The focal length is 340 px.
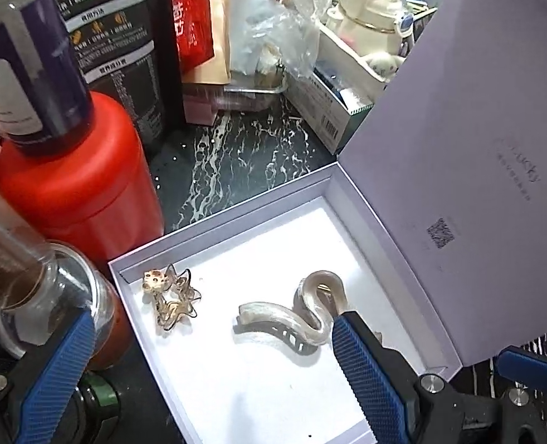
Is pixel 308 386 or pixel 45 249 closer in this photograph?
pixel 45 249

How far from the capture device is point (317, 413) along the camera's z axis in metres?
0.260

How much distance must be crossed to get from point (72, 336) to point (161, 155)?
0.294m

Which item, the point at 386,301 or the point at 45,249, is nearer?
the point at 45,249

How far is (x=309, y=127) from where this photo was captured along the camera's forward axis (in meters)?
0.394

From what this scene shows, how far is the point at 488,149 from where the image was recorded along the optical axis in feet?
0.627

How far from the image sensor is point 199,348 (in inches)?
10.62

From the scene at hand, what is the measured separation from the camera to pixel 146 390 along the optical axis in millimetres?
250

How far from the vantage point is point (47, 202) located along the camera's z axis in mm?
158

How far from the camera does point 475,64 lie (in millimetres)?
179

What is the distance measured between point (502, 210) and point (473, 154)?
0.136ft

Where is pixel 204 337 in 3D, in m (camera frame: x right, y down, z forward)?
(-0.056, 0.098, 0.274)

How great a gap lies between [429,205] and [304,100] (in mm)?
201

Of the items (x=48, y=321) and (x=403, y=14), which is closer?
(x=48, y=321)

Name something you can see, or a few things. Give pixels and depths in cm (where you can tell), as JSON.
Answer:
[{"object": "black pouch", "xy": [112, 4], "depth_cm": 19.0}, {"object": "wavy pearly hair clip", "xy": [283, 316], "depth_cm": 25.9}, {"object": "purple jar", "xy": [10, 48], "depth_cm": 9.6}, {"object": "red canister", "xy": [78, 182], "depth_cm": 16.4}, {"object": "small clear-gold hair clip", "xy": [169, 296]}, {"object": "white kettle", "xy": [372, 4], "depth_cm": 30.1}]

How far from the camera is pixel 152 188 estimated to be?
0.808ft

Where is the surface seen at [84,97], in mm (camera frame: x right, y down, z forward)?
(-99, -68, 155)

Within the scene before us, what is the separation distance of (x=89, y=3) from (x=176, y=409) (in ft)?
0.990
